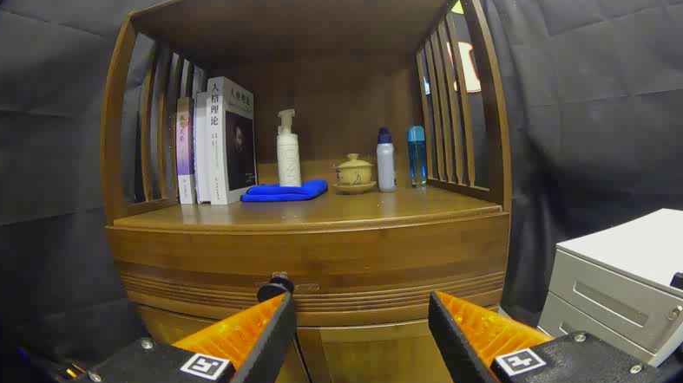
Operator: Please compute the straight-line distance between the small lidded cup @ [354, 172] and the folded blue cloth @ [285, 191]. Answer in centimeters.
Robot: around 13.2cm
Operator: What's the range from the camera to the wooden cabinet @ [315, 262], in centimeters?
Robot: around 30.0cm
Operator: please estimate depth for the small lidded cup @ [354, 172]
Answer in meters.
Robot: around 0.525m
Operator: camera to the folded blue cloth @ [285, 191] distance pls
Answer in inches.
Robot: around 20.1in
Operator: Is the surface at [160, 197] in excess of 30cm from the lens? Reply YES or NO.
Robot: YES
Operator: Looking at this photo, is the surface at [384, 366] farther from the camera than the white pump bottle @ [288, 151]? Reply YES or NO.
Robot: NO
